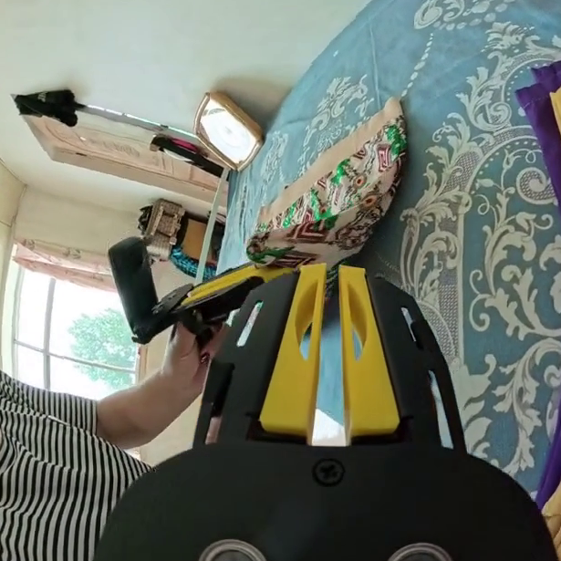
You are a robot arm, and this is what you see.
(1) Tell me how far into the scene pixel x=500, y=352 sits, measured from the camera. I need it in centimetres. Answer in JSON.
Solution: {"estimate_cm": 18.5}
(2) Tell me which of pixel x=501, y=358 and pixel x=483, y=305 sits nearer to the lens. Answer in JSON.
Solution: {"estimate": "pixel x=501, y=358"}
(3) Depth reading at pixel x=156, y=248? I need it in centimetres. Answer in JSON.
Solution: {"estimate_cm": 351.6}
(4) Give me the range from the camera to pixel x=470, y=215. I need it in centimetres. Answer in JSON.
Solution: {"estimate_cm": 24.8}
(5) depth of pixel x=446, y=108
I need it in centimetres. Answer in JSON.
Solution: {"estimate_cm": 29.5}
(6) Guess how far pixel x=181, y=181 is from the lens. I need it in centimetres. Answer in JSON.
Solution: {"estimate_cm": 314.9}
(7) how far is pixel x=483, y=305 from pixel x=500, y=352 in real life
I need it in centimetres. Answer in JSON.
Solution: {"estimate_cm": 5.5}
